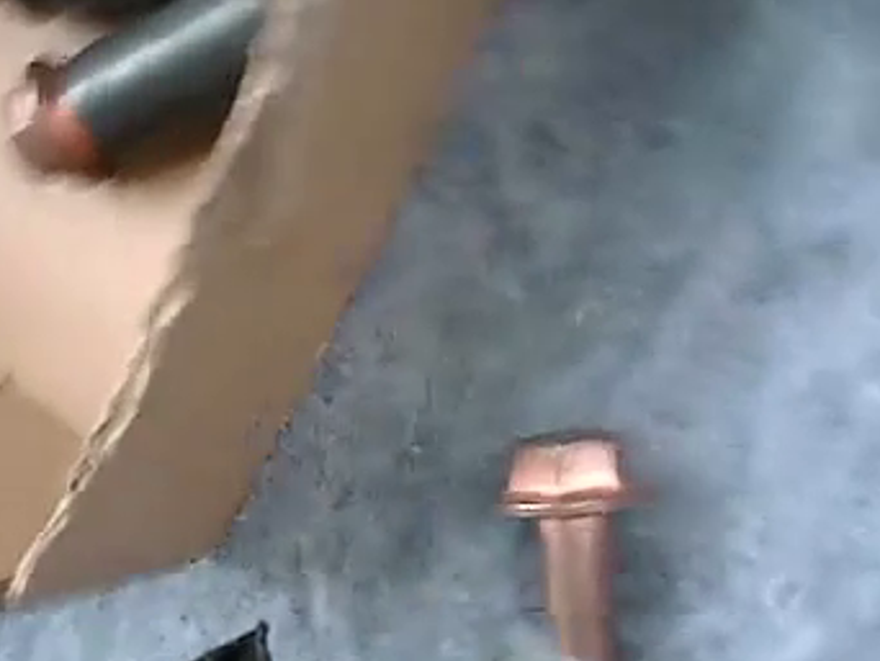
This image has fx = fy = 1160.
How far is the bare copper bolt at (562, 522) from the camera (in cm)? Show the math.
Physical size ≈ 2.6 cm
Endpoints: (556, 633), (567, 440)
Size in the image = √((567 − 556)² + (633 − 440)²) = 193 px
Depth = focal length × physical size ÷ size in the image = 1160 × 2.6 ÷ 193 = 15.6 cm
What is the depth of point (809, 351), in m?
0.144
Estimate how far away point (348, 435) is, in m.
0.174
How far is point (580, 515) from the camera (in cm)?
15.1
